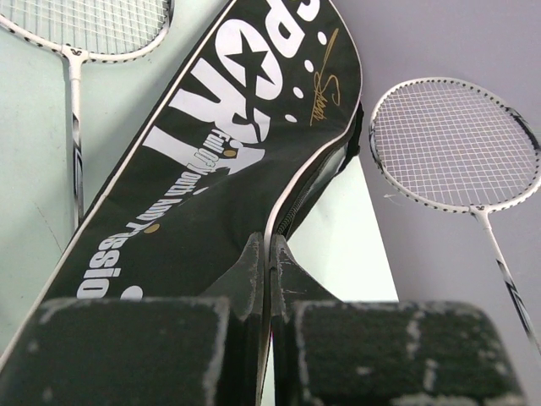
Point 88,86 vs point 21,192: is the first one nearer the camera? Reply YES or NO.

NO

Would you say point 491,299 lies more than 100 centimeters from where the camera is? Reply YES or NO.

NO

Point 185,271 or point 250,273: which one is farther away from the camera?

point 185,271

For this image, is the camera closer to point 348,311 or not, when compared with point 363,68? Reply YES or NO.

YES

